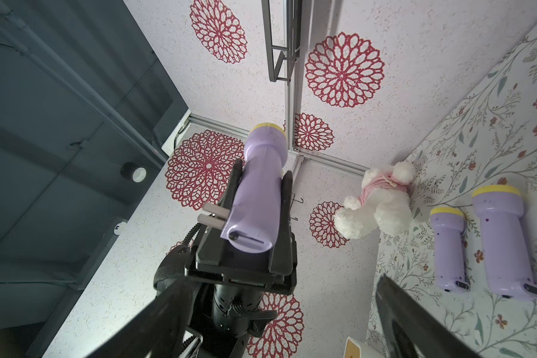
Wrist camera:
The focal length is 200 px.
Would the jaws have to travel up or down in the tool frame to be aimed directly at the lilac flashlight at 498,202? Move the gripper down.
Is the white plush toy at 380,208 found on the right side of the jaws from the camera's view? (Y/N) Y
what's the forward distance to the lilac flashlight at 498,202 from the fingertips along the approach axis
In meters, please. It's 0.151 meters.
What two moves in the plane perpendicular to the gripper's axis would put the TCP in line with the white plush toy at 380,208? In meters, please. You'd move 0.218 meters right and 0.177 meters down.
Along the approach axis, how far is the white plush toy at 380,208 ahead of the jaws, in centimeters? Around 31.7 centimeters to go.
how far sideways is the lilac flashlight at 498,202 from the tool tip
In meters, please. Should be 0.268 meters right.
